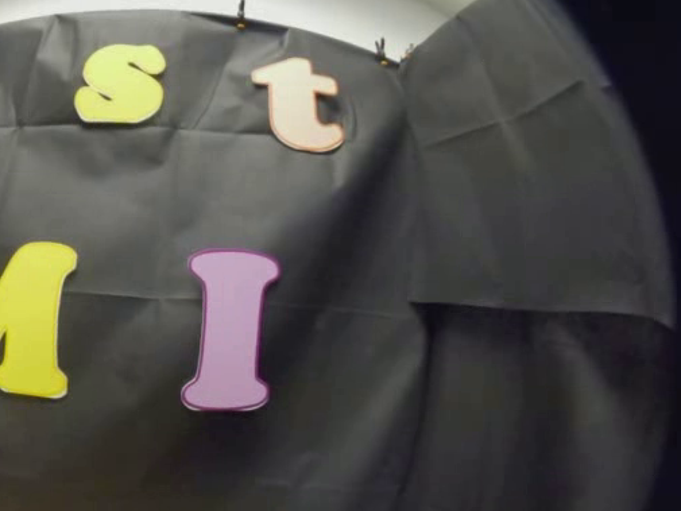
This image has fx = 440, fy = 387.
**Question:** Who's closer to the camera, point <6, 278> or point <509, 391>?
**Answer:** point <6, 278>

**Question:** Depth estimate for point <353, 333>, please. Answer in cm.
**Answer:** ~87.9cm

**Question:** Estimate the extra distance from the camera to point <269, 244> compared with point <49, 282>. Answer in cm.
**Answer:** ~16.6cm

**Question:** point <278, 328> further than 100cm from cam
(yes/no)
**Answer:** no

**Question:** Tell me the distance from the camera to point <115, 120>. Answer in cm.
**Answer:** ~78.4cm

